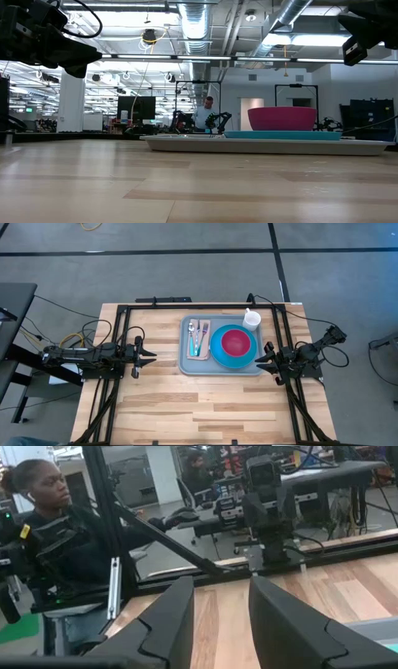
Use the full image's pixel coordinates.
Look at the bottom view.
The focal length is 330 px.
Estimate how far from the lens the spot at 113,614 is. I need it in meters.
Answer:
Maybe 0.740m.
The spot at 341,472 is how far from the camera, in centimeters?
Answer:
It's about 123.2cm away.
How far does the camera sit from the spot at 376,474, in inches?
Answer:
47.8in from the camera.
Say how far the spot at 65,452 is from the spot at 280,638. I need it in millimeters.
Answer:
That's roughly 5140mm.
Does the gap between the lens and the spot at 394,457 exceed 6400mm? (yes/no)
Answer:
No
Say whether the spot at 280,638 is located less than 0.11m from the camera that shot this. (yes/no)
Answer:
Yes
